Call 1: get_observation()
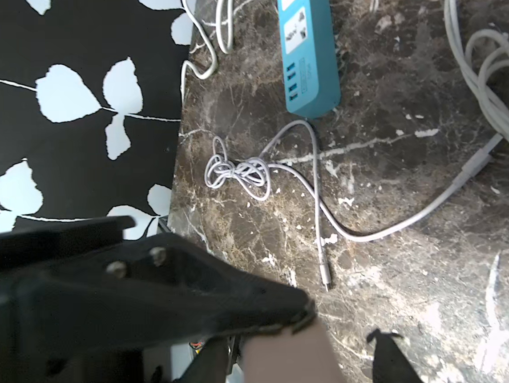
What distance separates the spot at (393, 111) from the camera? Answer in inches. ~9.2 inches.
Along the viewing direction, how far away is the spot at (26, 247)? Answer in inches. ~4.5 inches.
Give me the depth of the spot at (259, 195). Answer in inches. ~15.7 inches.
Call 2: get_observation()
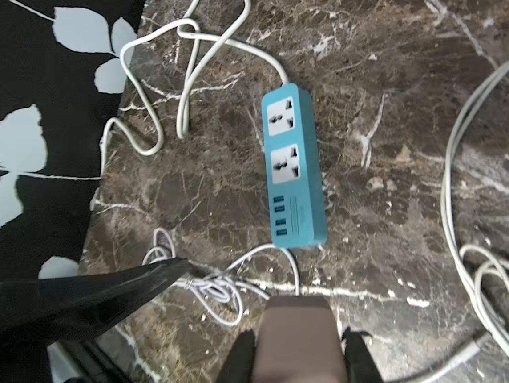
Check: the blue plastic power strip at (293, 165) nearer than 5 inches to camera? No.
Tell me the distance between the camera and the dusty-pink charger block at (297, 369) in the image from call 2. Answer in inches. ~3.0 inches.
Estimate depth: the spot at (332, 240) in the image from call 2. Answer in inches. ~11.8 inches.
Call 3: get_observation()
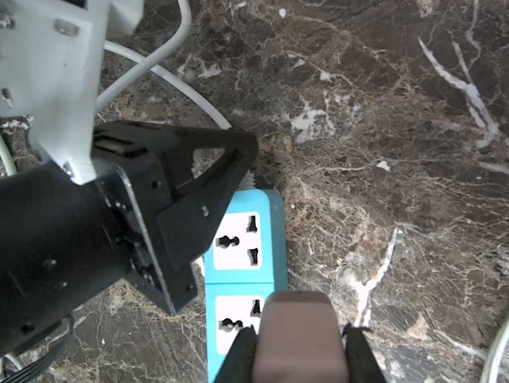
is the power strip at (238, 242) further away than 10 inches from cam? No.
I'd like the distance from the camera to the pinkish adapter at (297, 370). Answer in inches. ~3.1 inches.
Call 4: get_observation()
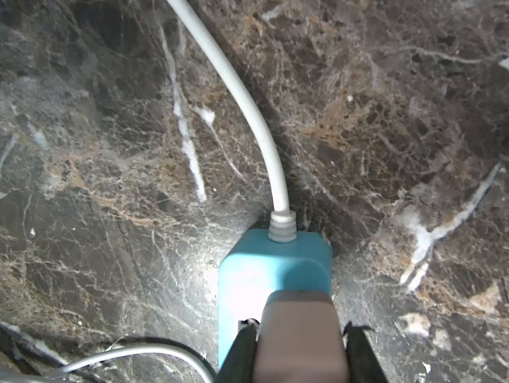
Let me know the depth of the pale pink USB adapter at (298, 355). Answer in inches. ~3.2 inches.
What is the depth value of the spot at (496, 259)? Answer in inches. ~5.1 inches.
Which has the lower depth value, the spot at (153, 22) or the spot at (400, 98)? The spot at (400, 98).
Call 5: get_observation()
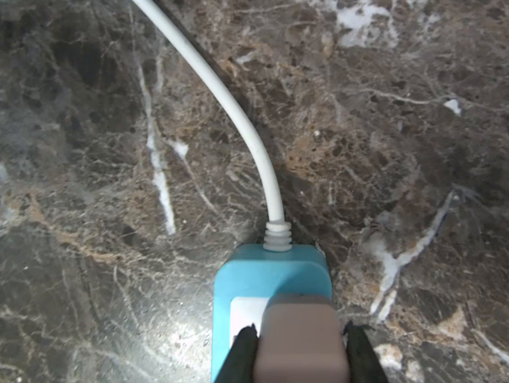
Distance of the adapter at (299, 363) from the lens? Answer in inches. ~3.0 inches.
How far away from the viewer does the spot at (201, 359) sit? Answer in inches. ~6.4 inches.
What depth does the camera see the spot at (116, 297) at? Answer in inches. ~6.7 inches.
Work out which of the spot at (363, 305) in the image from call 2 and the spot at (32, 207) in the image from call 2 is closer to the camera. The spot at (363, 305) in the image from call 2.
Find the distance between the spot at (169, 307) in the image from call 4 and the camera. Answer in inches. ~7.1 inches.
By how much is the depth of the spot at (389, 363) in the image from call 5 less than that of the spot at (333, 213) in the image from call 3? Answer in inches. 2.5 inches.
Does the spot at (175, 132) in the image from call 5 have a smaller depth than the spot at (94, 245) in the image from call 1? No.
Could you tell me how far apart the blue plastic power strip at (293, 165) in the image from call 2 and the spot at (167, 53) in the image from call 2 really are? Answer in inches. ~13.1 inches.
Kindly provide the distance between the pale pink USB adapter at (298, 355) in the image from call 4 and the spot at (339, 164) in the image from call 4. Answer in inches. ~3.4 inches.
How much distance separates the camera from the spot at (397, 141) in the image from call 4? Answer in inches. ~5.2 inches.
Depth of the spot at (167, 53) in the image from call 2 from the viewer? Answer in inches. ~19.9 inches.
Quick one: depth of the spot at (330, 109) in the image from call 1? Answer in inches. ~11.4 inches.
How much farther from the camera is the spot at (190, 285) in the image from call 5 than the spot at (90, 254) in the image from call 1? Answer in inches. 1.3 inches.
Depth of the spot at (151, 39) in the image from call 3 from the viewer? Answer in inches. ~10.7 inches.
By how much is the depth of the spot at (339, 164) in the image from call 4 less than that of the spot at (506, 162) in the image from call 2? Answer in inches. 2.7 inches.
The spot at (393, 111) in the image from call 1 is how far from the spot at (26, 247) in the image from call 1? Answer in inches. ~9.4 inches.
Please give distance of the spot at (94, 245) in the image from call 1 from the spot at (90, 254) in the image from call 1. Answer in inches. ~0.4 inches.
